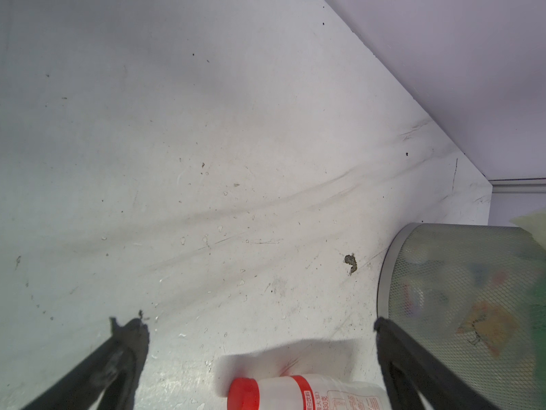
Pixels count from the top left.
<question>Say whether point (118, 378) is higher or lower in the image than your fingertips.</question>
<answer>Lower.</answer>
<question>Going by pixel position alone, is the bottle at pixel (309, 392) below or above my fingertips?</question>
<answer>Below.</answer>
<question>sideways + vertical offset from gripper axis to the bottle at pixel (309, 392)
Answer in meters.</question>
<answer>Right: 0.043 m, down: 0.164 m.</answer>
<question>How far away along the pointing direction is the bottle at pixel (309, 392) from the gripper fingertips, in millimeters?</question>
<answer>57 mm.</answer>
